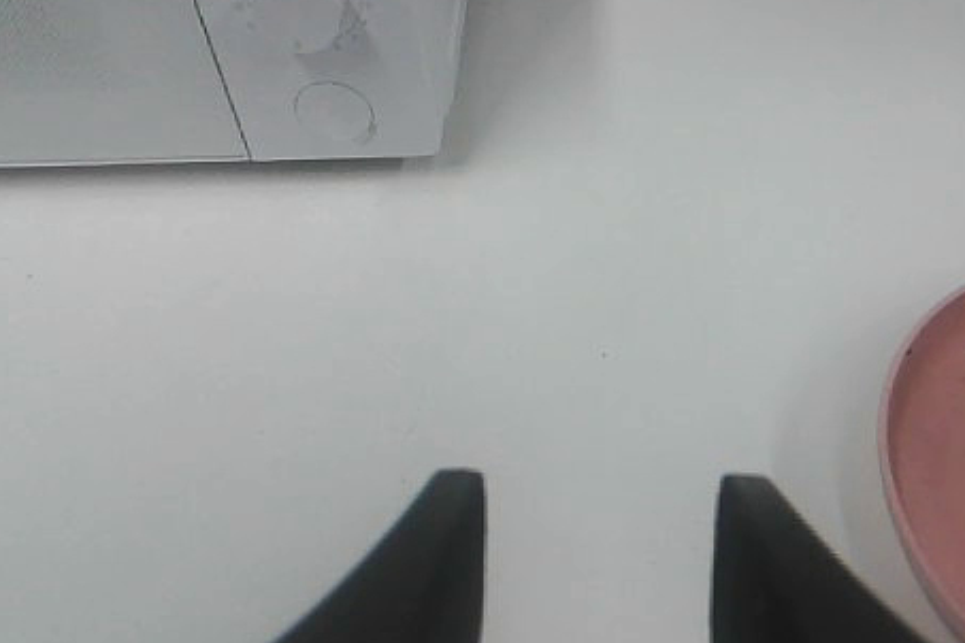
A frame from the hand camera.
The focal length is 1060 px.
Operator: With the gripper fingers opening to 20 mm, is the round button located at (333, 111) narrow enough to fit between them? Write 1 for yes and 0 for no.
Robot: 0
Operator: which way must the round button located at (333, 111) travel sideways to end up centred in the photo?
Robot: right
